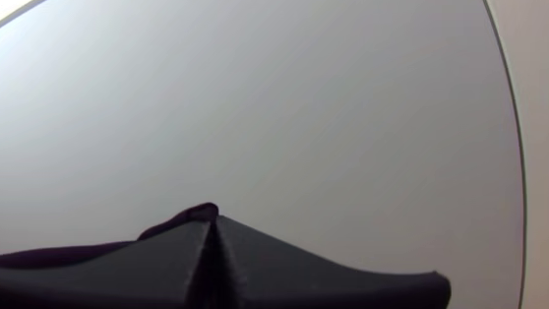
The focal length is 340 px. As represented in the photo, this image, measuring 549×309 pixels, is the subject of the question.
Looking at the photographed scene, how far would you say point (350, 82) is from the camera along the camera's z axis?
761mm

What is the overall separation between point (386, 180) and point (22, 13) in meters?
1.272

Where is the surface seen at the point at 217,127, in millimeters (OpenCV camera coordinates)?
(-134, -64, 793)

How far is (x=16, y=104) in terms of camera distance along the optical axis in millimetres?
868

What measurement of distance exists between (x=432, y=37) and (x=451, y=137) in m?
0.242

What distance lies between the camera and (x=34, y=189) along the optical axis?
33.88 inches

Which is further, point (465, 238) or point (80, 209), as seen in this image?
point (80, 209)

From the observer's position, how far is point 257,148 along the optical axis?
2.580ft

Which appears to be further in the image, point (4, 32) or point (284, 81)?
point (4, 32)

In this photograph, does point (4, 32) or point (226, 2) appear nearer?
point (226, 2)

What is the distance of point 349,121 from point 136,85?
1.787ft

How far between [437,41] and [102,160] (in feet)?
3.028

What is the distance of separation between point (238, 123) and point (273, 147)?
0.098 m

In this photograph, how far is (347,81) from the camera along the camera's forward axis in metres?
0.761

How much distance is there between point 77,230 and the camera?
0.844m

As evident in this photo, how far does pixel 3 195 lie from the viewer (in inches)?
34.68

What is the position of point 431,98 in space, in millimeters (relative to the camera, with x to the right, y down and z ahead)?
(380, -125, 742)

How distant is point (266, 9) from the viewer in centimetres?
77.7

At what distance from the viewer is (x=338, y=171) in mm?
769

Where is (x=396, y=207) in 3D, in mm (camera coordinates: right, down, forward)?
(290, 125, 759)

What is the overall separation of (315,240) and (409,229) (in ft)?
0.760
